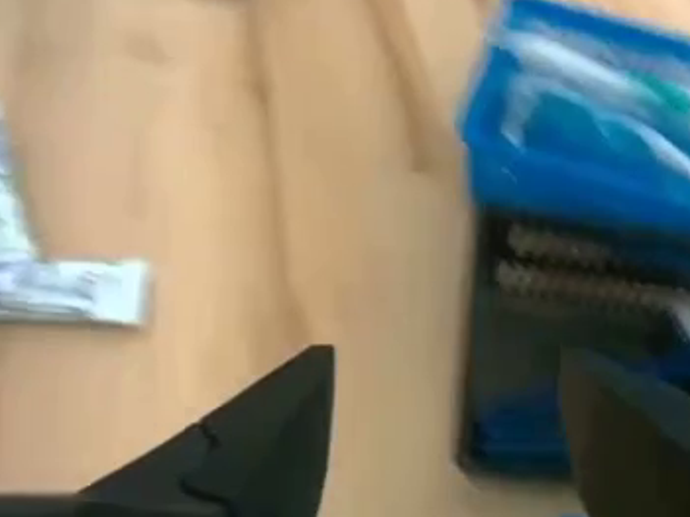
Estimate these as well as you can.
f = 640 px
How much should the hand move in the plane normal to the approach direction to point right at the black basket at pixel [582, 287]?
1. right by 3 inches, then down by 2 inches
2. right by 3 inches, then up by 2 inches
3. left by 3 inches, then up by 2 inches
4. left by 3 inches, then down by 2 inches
1
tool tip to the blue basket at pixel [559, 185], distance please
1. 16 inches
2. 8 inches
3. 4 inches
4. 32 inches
2
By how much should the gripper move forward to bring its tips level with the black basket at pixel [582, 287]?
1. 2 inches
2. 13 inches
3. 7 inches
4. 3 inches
3
